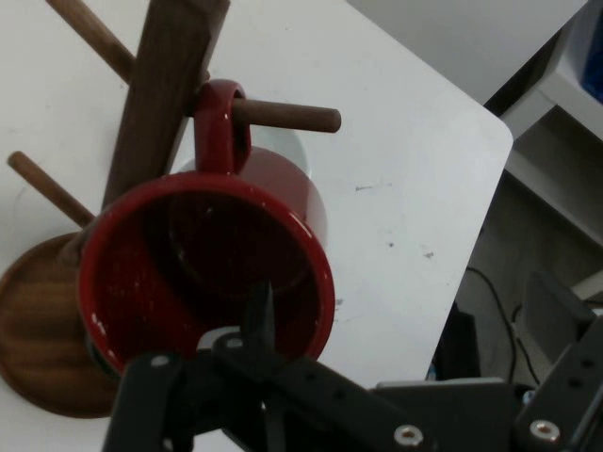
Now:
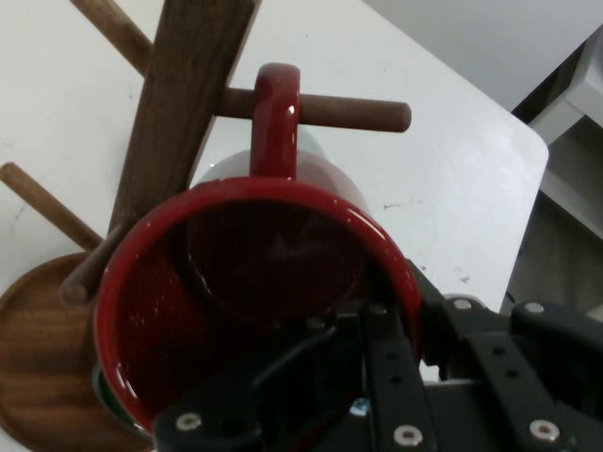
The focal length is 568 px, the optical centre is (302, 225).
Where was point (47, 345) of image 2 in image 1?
[47, 313]
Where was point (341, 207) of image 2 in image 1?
moved
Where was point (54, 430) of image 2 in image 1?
[54, 386]
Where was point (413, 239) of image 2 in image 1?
[381, 221]
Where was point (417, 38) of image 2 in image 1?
[397, 28]
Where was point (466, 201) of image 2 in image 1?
[433, 185]
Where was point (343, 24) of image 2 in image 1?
[320, 18]
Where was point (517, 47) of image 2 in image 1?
[492, 37]
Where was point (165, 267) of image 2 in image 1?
[147, 240]
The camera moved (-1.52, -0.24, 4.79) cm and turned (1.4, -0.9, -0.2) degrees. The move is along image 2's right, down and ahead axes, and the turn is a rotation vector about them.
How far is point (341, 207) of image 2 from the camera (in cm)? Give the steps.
Match in image 1: it moved, so can't triangulate
Depth by eye ≈ 15.1 cm
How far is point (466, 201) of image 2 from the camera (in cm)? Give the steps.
Match in image 1: (433, 185)
Lens distortion: small
With the camera's turn undone = (433, 185) rotated by (-1.4, 0.9, 0.2) degrees = (442, 199)
Shift in x = 442 - 466 = -24 px
Pixels from centre = 442 - 302 = 140 px
Depth = (focal length × move right - pixels from centre × move ahead) / shift = (568 × (-1.52) - 140 × 4.79) / (-24) = (-863.36 - 670.6) / (-24) = -1533.96 / (-24) = 63.9 cm
